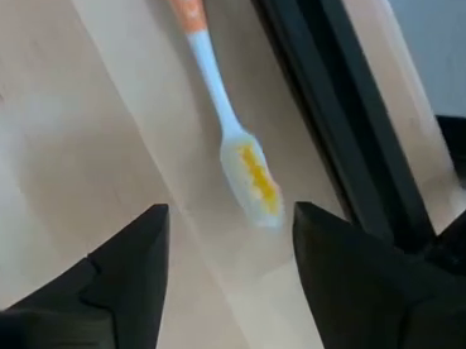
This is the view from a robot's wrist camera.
If a robot correctly reported which side of the black frame rail at x=328, y=95 the orange toothbrush at x=215, y=81 is on, what did it report, left or right? left
Drawing a vertical divider line midway between the orange toothbrush at x=215, y=81 and the black frame rail at x=328, y=95, which side of it is the black frame rail at x=328, y=95 on, left or right? right
